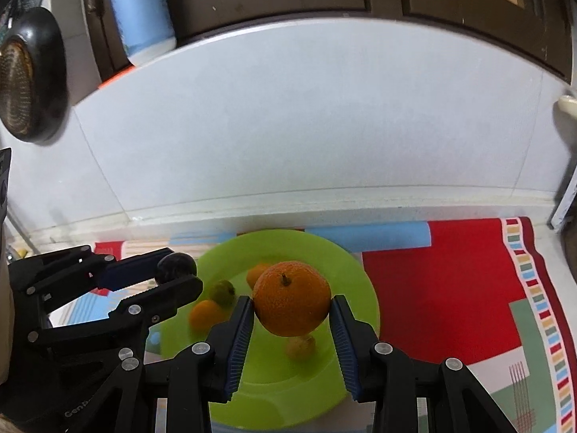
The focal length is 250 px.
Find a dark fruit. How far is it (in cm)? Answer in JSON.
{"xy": [173, 266], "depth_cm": 14.1}
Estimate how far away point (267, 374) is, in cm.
19.1
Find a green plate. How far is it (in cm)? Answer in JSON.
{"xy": [282, 392], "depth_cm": 17.4}
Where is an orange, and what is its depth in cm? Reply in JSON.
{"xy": [291, 293], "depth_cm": 10.9}
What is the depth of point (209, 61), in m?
0.174
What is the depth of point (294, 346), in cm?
19.0
